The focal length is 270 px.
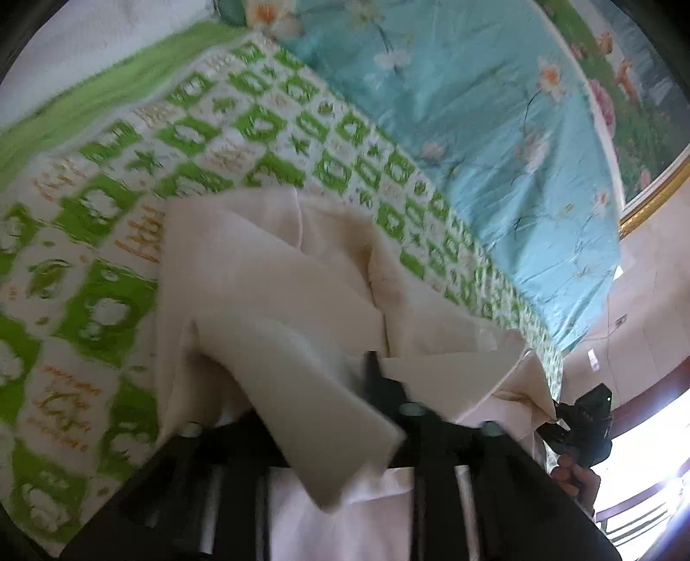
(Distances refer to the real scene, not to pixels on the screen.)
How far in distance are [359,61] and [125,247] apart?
319 millimetres

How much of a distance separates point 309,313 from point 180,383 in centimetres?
7.4

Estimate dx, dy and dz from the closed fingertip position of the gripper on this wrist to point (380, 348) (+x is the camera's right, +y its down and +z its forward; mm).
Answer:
(27, 3, 39)

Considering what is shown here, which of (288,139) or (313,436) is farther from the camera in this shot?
(288,139)

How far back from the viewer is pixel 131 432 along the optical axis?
7.0 centimetres

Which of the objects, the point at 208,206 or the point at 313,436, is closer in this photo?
the point at 313,436

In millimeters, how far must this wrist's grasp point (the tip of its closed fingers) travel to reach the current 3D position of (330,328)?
21

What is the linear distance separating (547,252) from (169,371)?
617 mm

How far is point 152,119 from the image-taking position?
130 mm

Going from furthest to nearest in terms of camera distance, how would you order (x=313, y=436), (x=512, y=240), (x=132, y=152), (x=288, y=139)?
(x=512, y=240), (x=288, y=139), (x=132, y=152), (x=313, y=436)

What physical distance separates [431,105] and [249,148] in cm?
25.1

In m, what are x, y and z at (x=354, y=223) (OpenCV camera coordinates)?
(0.011, -0.051, 0.202)

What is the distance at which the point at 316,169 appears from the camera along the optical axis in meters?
0.217

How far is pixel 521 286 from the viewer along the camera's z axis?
489 millimetres

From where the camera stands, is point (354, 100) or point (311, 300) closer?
point (311, 300)

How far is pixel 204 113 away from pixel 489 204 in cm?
41.0

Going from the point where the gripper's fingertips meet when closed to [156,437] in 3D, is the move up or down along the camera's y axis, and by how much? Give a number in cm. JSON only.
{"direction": "down", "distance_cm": 2.5}

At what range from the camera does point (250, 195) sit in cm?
14.4

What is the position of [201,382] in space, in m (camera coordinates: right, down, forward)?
(-0.052, 0.035, 0.087)

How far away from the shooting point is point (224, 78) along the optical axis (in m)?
0.171

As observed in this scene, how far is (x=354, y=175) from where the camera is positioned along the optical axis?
0.826 ft

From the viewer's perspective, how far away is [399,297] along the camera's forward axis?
191 mm

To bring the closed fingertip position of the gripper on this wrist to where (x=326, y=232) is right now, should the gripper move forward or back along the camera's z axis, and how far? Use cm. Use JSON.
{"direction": "forward", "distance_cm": 5.0}

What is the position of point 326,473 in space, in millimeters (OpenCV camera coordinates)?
(-4, 51, 62)

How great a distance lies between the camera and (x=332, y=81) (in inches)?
10.33

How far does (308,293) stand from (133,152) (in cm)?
14.7

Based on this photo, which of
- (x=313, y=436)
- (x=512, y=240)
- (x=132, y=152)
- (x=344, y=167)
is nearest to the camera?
(x=313, y=436)
